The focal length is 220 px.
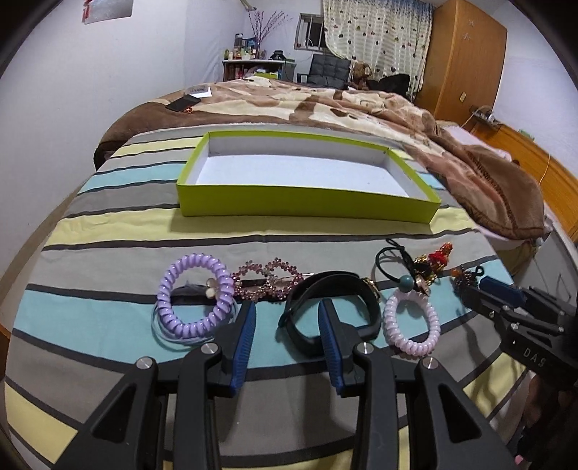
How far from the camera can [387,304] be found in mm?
145

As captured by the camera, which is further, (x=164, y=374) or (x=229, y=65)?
(x=229, y=65)

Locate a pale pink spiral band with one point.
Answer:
(412, 324)

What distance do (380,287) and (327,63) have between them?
2656 mm

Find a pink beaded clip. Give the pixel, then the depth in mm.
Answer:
[269, 280], 145 mm

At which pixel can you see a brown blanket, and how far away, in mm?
[397, 119], 871 mm

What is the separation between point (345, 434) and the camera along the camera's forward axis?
0.085 meters

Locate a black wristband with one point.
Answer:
(336, 293)

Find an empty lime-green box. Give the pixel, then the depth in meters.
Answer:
[307,208], 0.199 meters

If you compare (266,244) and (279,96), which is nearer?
(266,244)

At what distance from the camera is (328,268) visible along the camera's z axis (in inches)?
6.59

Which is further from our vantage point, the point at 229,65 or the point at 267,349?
the point at 229,65

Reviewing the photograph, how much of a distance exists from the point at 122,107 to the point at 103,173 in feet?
4.596

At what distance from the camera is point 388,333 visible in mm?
131

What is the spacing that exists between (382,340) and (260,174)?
212 millimetres

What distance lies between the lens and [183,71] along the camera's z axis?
133.2 centimetres

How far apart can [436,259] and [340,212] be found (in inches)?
4.14

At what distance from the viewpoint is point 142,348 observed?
106mm

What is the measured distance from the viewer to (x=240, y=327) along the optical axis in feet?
0.301

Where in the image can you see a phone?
[182,103]

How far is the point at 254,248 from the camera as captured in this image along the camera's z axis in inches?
6.76

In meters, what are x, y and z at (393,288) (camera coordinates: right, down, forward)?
(0.086, 0.032, 0.161)

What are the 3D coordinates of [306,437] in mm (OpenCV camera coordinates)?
(11, 98, 84)
